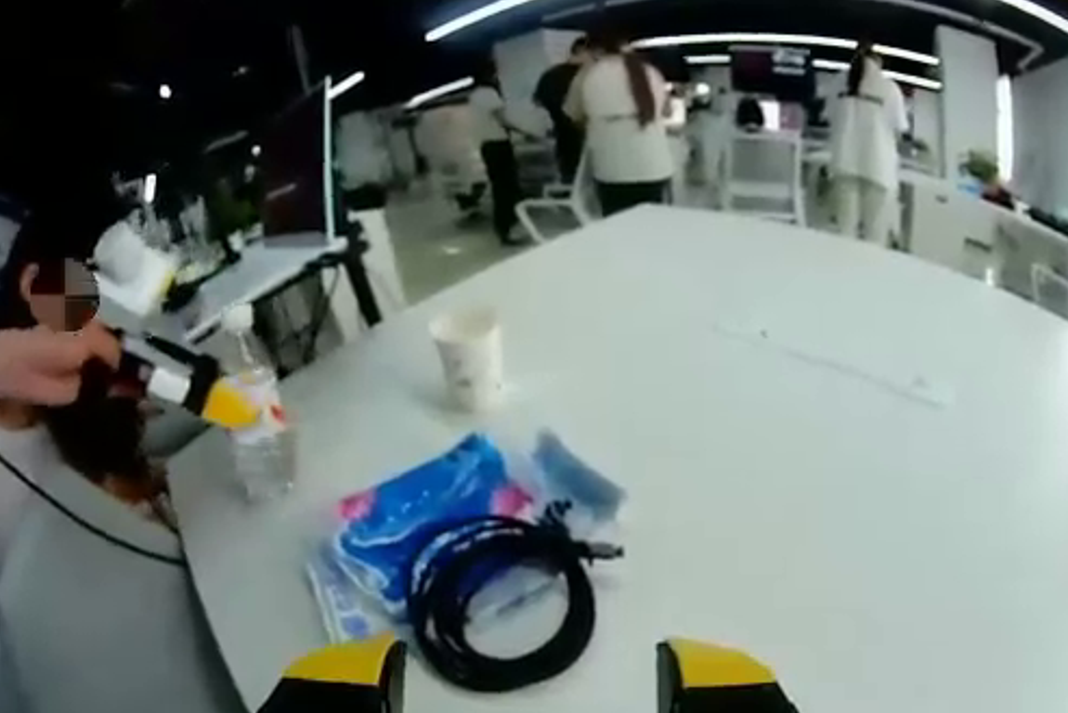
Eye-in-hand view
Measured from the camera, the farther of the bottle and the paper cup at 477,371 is the paper cup.
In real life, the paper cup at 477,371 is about 0.097 m long.
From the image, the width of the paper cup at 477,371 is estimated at 0.057 m.
